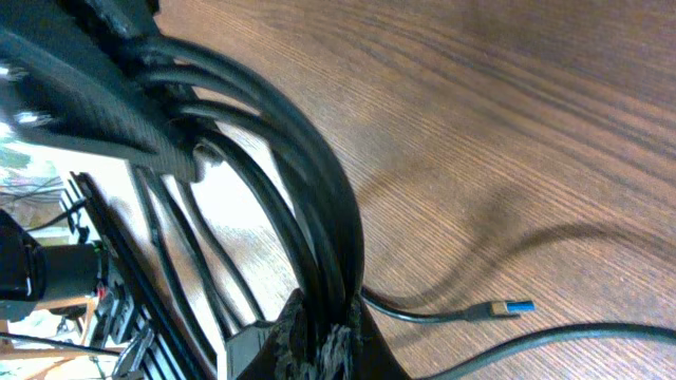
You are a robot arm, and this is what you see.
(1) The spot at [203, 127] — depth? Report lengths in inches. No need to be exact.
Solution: The depth is 4 inches.
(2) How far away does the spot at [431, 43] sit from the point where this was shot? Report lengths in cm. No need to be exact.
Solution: It's 22 centimetres away.
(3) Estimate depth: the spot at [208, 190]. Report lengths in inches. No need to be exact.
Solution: That's 14 inches.
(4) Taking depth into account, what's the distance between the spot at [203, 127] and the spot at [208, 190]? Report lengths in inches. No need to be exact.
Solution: 10 inches or so.
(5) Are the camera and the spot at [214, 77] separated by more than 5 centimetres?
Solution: Yes
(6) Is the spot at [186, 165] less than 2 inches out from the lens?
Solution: No
